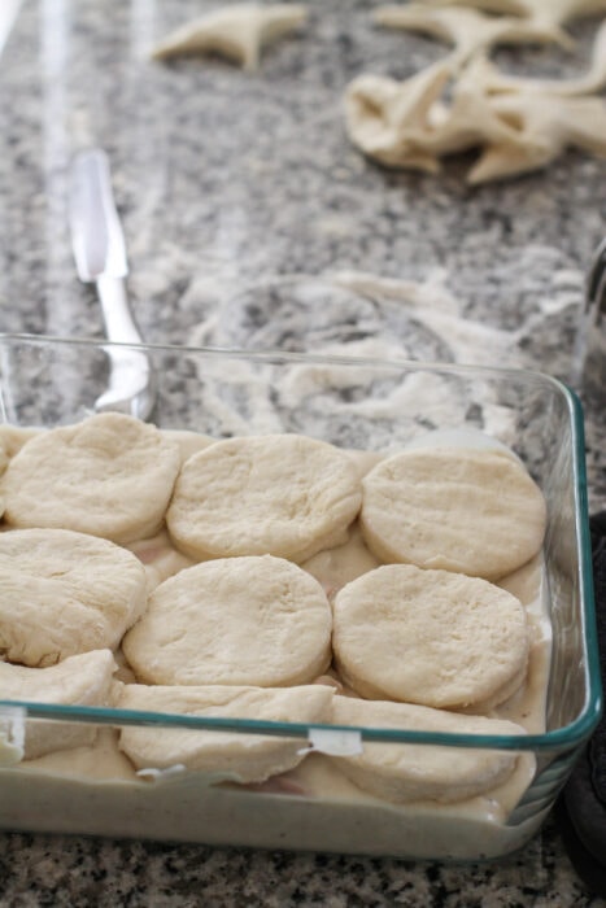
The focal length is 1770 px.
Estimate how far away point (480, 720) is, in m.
0.58
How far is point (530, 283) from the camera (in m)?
0.86
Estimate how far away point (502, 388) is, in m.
0.69
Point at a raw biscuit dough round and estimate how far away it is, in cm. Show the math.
Location: (223, 745)
Opposite edges: (120, 737), (330, 716)
Size in pixels = √((330 - 120)² + (737 - 716)²) = 211 px
True size ≈ 6.7 cm
Distance from the camera = focal length · true size / size in pixels = 1770 · 6.7 / 211 = 56.2 cm
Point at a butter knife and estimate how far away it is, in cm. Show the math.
Location: (108, 283)
Opposite edges: (84, 151), (139, 418)
Size in pixels = √((139 - 84)² + (418 - 151)²) = 273 px
True size ≈ 12.7 cm
Distance from the camera = focal length · true size / size in pixels = 1770 · 12.7 / 273 = 82.3 cm
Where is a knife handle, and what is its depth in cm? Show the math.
Location: (122, 357)
Opposite edges: (110, 276), (134, 415)
Size in pixels = √((134 - 110)² + (415 - 276)²) = 141 px
True size ≈ 5.8 cm
Distance from the camera = focal length · true size / size in pixels = 1770 · 5.8 / 141 = 72.8 cm
